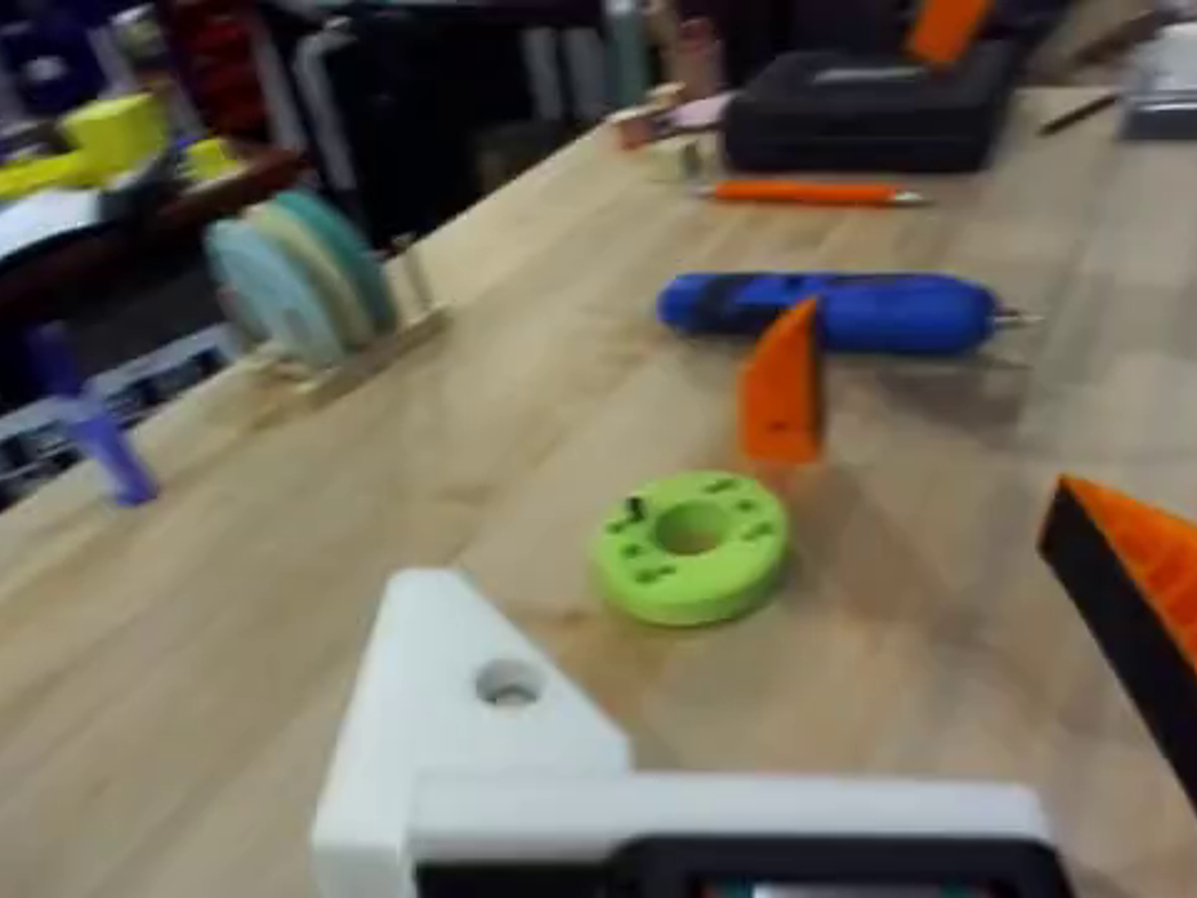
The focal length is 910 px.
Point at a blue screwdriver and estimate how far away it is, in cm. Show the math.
Position in the image: (889, 313)
Edges: (659, 309), (1035, 318)
Size in the image = √((1035 − 659)² + (318 − 309)²) = 376 px
True size ≈ 22.8 cm
Distance from the camera = focal length × true size ÷ size in the image = 910 × 22.8 ÷ 376 = 55.2 cm
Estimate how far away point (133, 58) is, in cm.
176.3
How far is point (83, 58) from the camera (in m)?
2.967
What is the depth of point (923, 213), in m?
0.695
